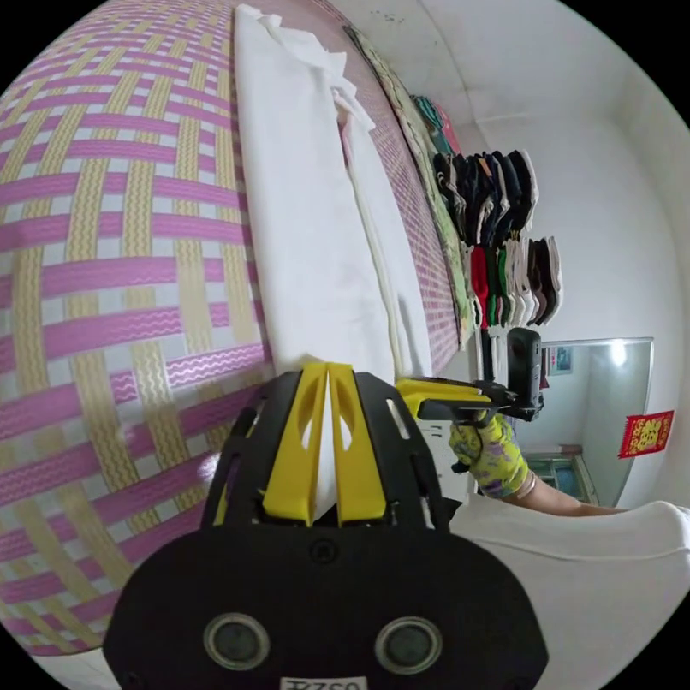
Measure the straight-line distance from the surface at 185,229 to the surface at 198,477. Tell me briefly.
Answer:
Straight line: 14.8 centimeters.
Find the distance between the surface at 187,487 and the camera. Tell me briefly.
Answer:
Approximately 10.3 centimeters.
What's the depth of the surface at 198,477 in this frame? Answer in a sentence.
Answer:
It's roughly 11.0 centimeters from the lens.
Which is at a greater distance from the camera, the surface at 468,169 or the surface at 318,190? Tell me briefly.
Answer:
the surface at 468,169
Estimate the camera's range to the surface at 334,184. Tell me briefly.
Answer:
23.8 centimeters, roughly.
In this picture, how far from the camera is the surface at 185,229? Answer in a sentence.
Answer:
I'd say 11.8 centimeters.
